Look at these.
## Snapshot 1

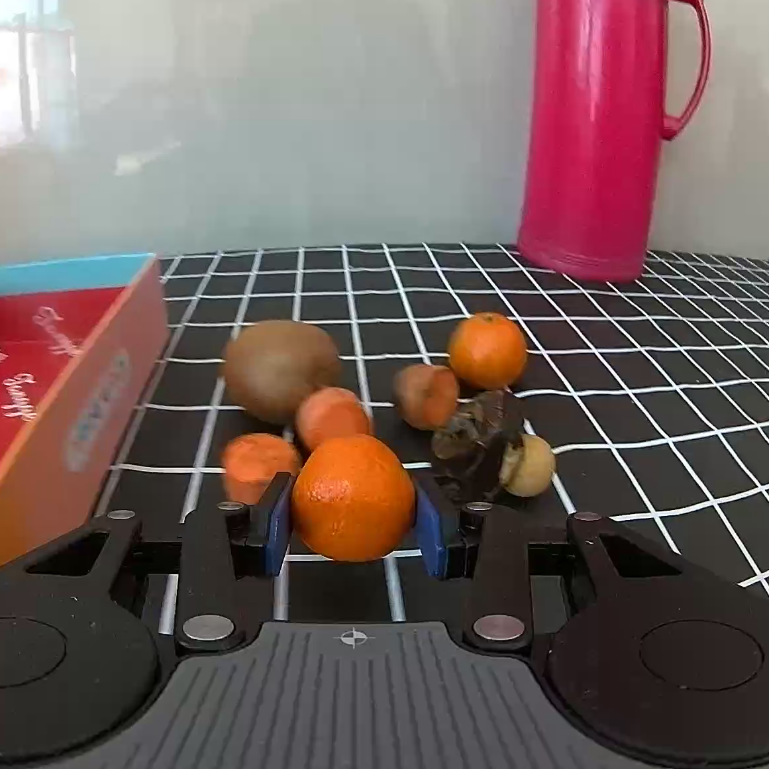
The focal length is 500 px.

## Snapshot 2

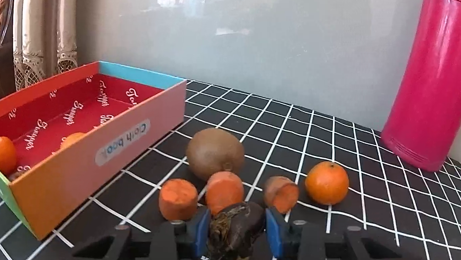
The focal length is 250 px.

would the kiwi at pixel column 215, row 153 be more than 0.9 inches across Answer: Yes
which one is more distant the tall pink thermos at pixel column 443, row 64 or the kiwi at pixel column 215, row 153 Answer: The tall pink thermos
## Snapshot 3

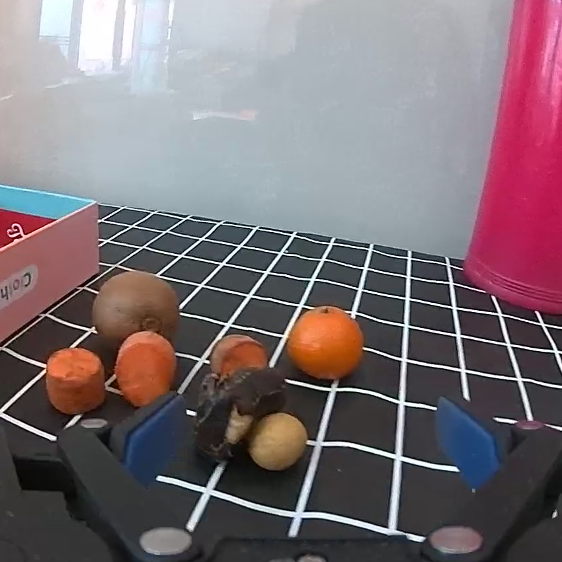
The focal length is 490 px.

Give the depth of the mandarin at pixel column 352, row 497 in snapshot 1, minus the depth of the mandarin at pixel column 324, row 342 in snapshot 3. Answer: -5.6 inches
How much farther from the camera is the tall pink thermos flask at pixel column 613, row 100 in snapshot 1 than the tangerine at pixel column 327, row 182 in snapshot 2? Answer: 4.6 inches
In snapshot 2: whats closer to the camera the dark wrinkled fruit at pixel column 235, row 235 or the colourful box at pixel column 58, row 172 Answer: The dark wrinkled fruit
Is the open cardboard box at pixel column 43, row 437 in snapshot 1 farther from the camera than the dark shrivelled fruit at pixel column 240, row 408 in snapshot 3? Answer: No
